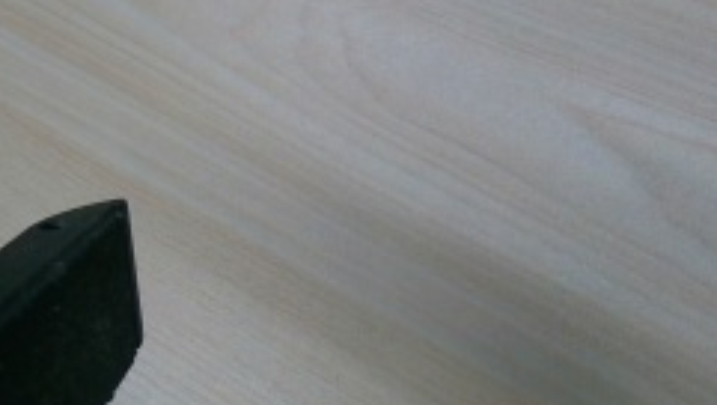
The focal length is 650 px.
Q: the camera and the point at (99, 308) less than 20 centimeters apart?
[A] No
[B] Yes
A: [B] Yes
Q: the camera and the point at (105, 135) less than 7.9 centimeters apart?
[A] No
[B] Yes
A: [A] No
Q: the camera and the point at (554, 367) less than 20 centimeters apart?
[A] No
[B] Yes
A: [B] Yes
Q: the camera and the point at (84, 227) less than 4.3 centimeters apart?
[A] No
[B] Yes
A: [A] No
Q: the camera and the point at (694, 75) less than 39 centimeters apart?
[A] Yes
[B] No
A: [A] Yes
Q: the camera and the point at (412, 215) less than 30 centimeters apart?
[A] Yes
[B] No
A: [A] Yes
